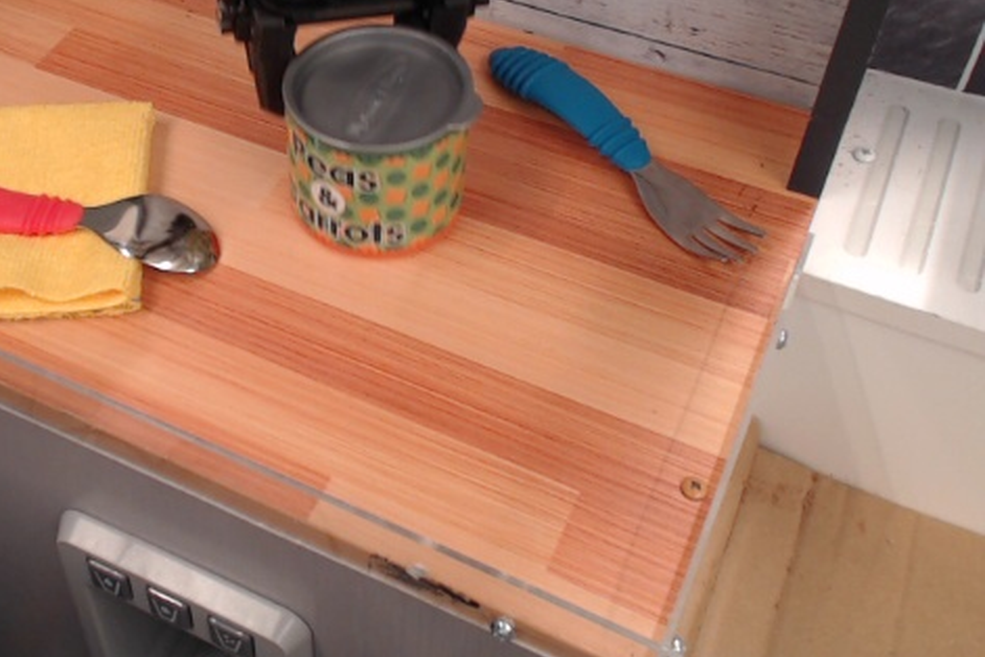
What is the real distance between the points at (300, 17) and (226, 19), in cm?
2.7
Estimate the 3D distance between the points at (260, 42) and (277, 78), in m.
0.021
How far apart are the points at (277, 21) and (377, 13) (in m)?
0.042
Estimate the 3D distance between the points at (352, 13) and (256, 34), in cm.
3.9
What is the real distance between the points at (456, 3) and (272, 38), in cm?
6.8
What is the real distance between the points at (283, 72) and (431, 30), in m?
0.057
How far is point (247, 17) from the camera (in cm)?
44.5
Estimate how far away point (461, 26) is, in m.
0.463
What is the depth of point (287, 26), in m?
0.442
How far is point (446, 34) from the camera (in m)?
0.465
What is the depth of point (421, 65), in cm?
48.4
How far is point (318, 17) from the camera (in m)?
0.456
